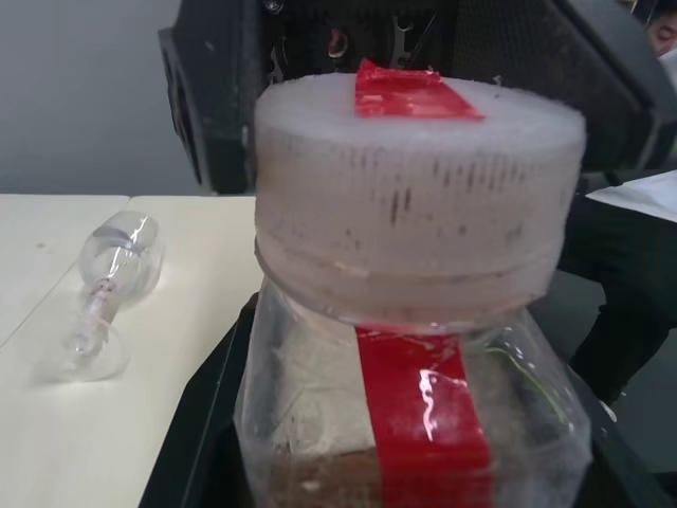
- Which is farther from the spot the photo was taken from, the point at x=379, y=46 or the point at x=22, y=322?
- Farther: the point at x=22, y=322
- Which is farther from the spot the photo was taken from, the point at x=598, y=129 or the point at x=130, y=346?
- Farther: the point at x=130, y=346
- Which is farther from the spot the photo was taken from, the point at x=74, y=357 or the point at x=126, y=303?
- Farther: the point at x=126, y=303
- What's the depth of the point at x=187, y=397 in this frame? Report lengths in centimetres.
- Maybe 6.5 centimetres.
